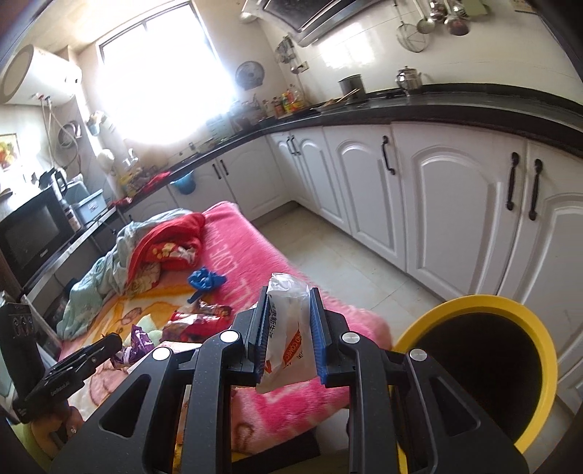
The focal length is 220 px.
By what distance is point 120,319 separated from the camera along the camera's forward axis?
1.370 ft

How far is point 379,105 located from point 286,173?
1.123 metres

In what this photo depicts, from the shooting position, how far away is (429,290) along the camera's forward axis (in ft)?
2.587

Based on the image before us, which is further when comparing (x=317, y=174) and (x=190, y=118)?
(x=190, y=118)

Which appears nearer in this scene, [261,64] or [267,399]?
[267,399]

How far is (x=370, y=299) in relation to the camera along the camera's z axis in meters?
0.912

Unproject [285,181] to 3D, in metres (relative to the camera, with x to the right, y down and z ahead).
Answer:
(-0.039, -0.468, 1.758)

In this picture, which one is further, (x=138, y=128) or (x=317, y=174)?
(x=138, y=128)

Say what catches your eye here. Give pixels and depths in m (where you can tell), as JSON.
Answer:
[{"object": "microwave", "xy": [29, 230]}, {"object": "white plastic bag", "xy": [288, 328], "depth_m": 0.108}, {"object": "yellow-rimmed bin", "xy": [485, 368]}]

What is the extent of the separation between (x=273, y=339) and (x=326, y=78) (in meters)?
1.821

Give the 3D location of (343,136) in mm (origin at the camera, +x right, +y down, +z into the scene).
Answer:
(203, -387, 765)

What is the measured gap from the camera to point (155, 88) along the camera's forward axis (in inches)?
60.26

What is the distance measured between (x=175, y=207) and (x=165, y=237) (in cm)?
117.3

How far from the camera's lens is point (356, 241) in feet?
4.119

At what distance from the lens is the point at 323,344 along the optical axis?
7.5cm

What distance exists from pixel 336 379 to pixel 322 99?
1.960m

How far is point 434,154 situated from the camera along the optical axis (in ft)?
1.448

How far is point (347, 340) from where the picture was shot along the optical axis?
0.077 meters
